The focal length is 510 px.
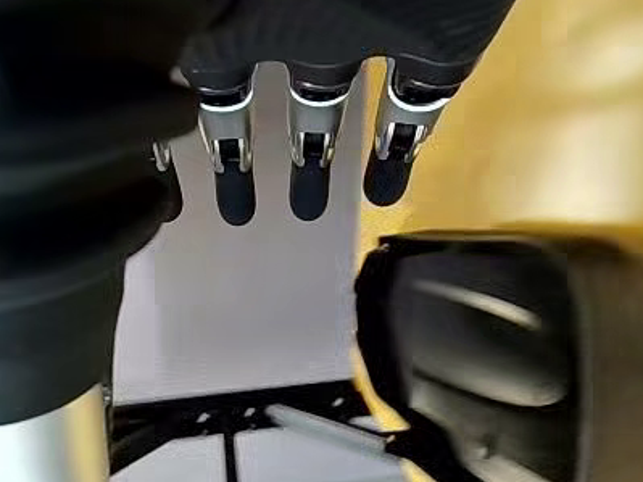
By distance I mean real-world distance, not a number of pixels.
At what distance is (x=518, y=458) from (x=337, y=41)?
0.29 metres

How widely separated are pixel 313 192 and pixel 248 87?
49 millimetres

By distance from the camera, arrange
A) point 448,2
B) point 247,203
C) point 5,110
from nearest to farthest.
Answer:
point 5,110, point 448,2, point 247,203

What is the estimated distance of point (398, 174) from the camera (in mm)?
170

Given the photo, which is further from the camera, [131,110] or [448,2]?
[448,2]

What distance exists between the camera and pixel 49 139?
47 millimetres

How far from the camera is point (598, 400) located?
0.670 ft

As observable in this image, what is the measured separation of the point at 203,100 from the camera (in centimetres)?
15.2

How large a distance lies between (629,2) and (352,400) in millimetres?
467

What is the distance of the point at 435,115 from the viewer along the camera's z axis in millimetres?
144

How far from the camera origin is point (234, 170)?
0.18m

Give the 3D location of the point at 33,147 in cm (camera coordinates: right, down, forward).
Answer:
(-2.7, -0.9, 4.6)

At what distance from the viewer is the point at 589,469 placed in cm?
20.6

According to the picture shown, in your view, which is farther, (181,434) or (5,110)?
(181,434)

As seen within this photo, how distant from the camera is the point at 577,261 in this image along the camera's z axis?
0.22 meters

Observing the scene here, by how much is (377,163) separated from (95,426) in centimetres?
12.2

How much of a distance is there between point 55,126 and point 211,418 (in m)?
0.60

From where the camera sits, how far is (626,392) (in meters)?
0.21

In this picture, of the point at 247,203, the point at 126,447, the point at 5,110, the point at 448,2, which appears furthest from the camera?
the point at 126,447

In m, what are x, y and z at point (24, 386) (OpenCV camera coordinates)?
(-0.036, 0.018, 0.058)

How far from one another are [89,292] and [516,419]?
301 millimetres

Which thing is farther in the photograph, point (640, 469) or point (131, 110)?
point (640, 469)

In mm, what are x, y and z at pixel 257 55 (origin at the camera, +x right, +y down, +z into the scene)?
(-11, -30, 87)
